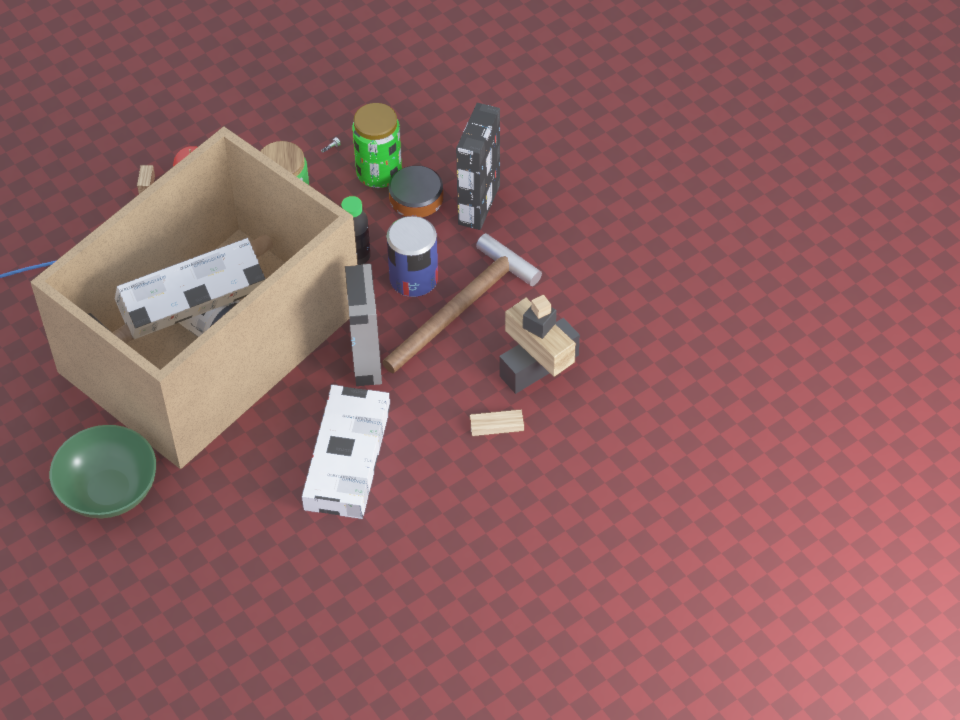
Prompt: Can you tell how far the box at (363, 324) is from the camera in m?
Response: 2.94

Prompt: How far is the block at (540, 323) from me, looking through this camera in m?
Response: 2.96

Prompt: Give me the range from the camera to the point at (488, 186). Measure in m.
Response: 3.20

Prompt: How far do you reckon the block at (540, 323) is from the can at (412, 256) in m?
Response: 0.24

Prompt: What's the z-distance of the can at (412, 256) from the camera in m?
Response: 3.07

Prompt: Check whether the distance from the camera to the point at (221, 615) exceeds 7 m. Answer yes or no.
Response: No.

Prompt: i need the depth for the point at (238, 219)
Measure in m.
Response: 3.21

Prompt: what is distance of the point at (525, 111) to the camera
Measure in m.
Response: 3.37

